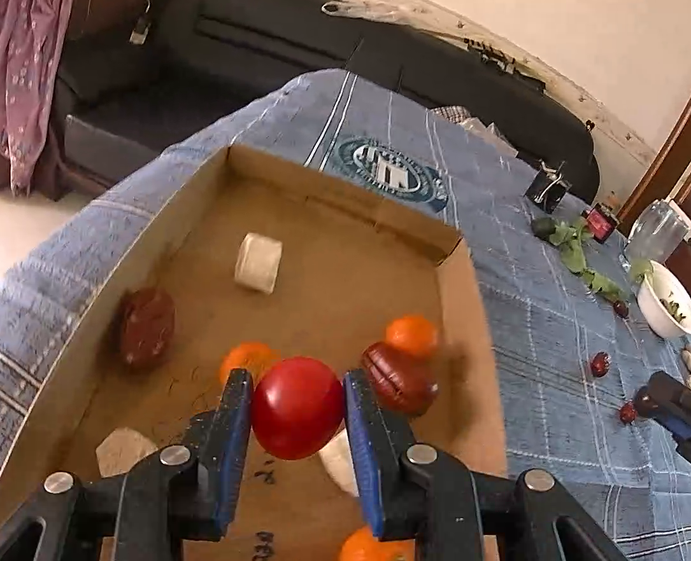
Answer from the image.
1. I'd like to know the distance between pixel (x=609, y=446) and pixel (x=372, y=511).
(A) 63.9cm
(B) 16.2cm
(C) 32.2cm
C
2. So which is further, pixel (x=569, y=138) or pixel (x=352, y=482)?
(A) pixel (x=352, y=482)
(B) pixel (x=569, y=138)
B
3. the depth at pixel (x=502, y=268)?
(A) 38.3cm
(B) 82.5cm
A
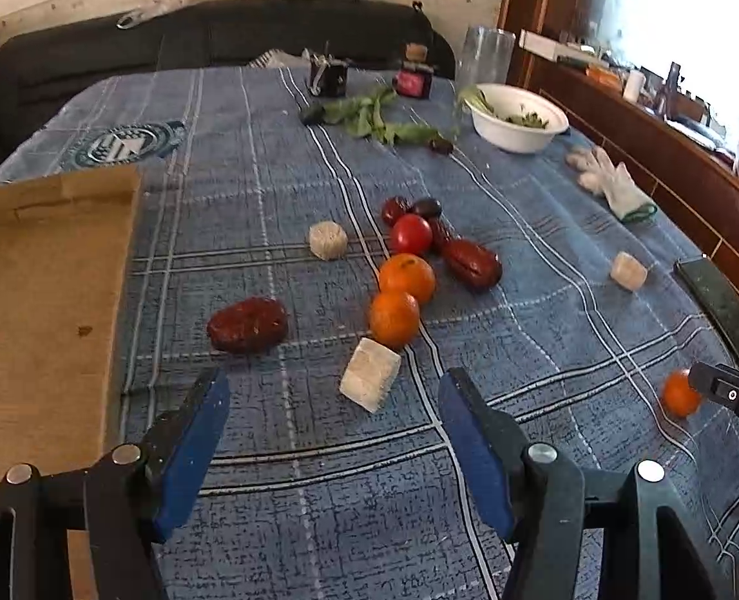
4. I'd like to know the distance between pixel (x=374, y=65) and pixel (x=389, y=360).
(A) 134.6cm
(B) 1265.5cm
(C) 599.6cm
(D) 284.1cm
A
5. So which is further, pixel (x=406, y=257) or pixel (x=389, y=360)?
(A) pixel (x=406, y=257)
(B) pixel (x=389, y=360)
A
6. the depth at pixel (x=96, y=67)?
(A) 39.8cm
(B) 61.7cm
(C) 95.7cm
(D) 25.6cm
C
